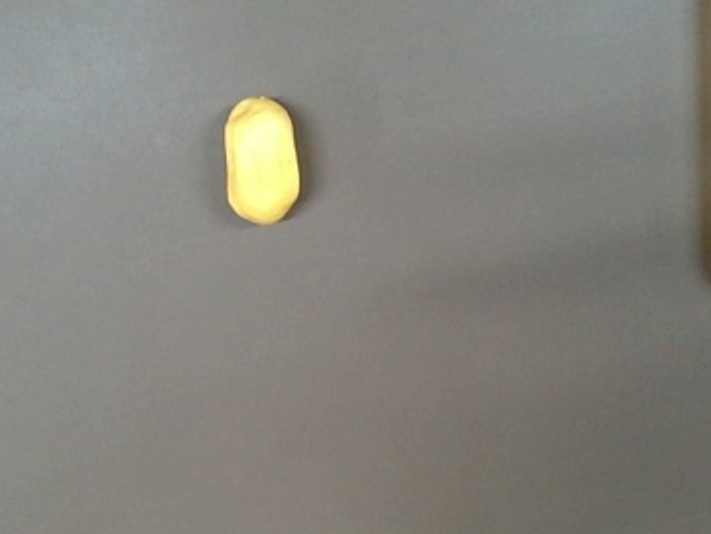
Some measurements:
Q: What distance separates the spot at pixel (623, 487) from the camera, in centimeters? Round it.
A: I'd say 67 centimeters.
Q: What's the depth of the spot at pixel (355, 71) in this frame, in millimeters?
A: The spot at pixel (355, 71) sits about 594 millimeters away.
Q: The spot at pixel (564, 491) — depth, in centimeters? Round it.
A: The camera is 66 centimeters from the spot at pixel (564, 491).
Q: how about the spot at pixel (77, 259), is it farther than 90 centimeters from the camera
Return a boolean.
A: False
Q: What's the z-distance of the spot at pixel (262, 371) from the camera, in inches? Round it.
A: 25 inches or so.
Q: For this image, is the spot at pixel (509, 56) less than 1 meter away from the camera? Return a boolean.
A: True
